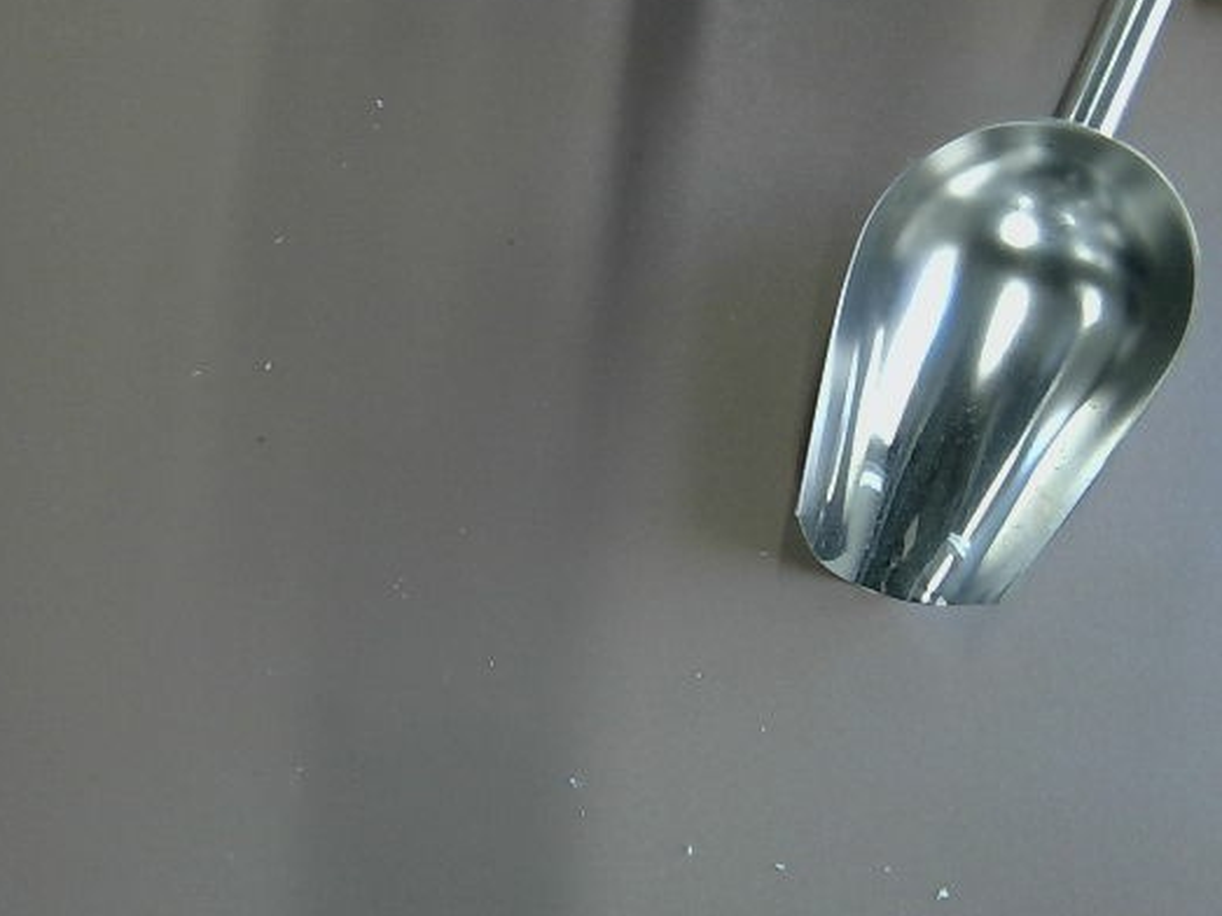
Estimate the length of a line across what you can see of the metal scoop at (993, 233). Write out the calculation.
Physical span ≈ 9.1 cm
Edge pixels: (881, 196), (1191, 299)
Apparent span = √((1191 - 881)² + (299 - 196)²) = 327 px
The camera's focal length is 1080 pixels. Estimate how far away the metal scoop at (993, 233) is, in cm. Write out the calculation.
Depth = focal length · physical span / apparent span = 1080 · 9.1 / 327 = 30.1 cm
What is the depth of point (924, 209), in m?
0.316
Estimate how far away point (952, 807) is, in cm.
34.2
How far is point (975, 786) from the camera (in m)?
0.342
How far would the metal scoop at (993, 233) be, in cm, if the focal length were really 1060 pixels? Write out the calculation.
Depth = focal length · physical span / apparent span = 1060 · 9.1 / 327 = 29.5 cm
